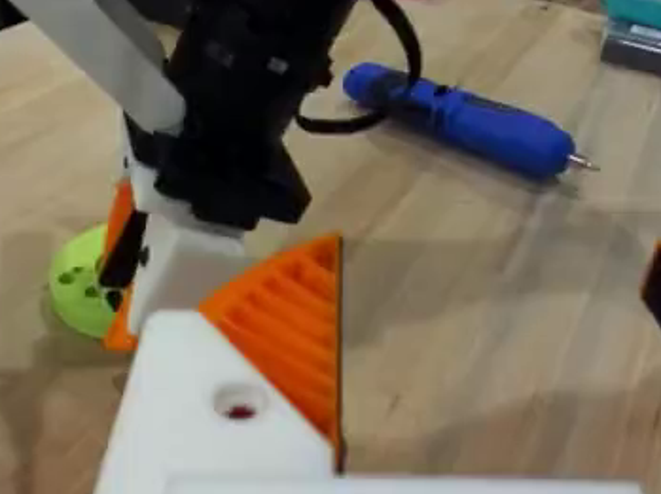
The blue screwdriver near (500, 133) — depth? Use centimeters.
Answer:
approximately 53.7 centimeters
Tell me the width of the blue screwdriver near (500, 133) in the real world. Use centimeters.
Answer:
approximately 4.3 centimeters
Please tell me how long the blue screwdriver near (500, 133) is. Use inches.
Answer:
approximately 8.7 inches
